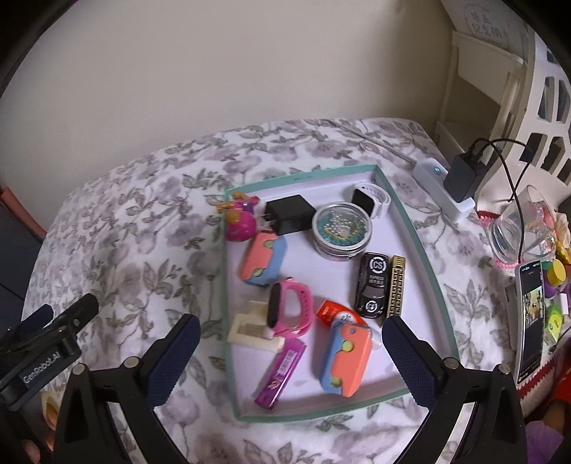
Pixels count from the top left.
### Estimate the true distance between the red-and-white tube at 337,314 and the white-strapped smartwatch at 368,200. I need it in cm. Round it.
Somewhere around 15 cm.

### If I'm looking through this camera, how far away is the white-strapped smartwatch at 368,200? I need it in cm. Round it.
Roughly 26 cm.

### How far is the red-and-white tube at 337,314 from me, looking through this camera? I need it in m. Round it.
Maybe 0.21 m.

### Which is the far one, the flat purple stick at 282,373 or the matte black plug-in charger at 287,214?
The matte black plug-in charger is more distant.

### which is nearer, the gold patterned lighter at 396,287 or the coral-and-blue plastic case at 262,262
The gold patterned lighter is nearer.

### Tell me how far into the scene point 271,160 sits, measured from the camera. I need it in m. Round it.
Somewhere near 0.37 m.

